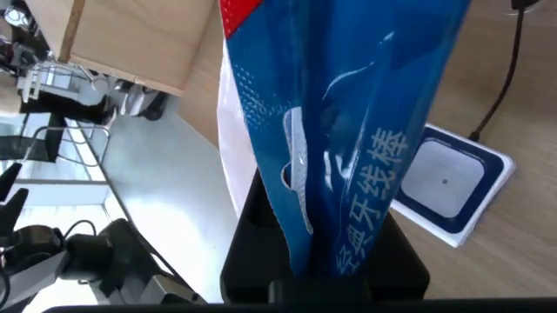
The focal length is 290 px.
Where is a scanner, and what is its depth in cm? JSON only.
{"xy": [448, 177], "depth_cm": 28.5}
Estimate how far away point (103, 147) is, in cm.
286.2
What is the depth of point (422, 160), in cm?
29.9
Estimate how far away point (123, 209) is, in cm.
241.4
